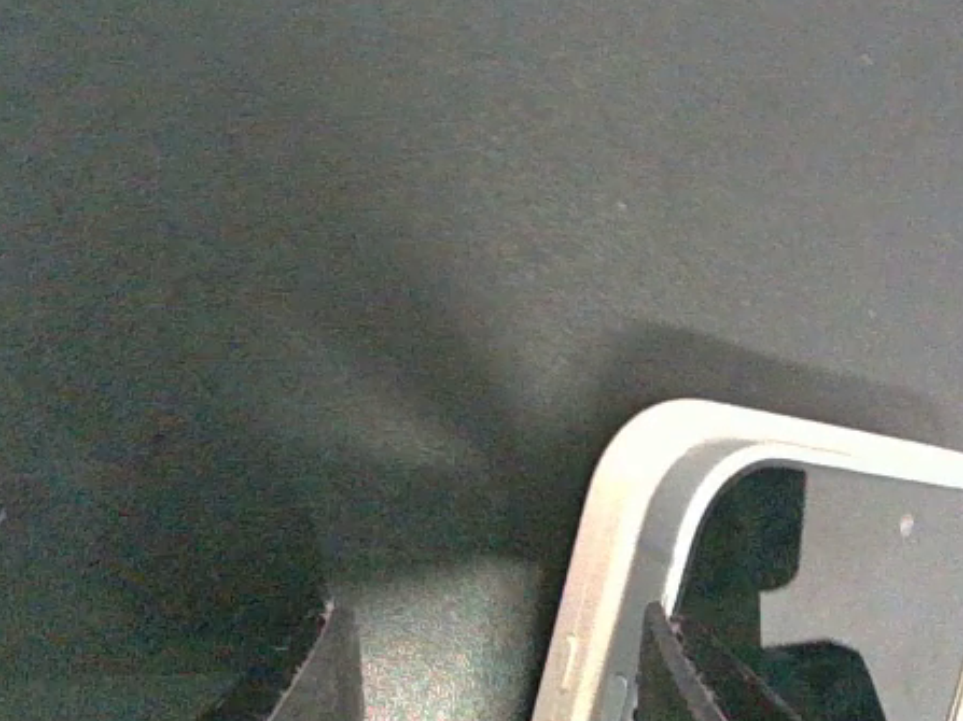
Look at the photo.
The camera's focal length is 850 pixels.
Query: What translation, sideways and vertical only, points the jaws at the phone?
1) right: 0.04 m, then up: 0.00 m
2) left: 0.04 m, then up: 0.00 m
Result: 1)
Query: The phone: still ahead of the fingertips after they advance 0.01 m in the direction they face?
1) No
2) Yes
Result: 2)
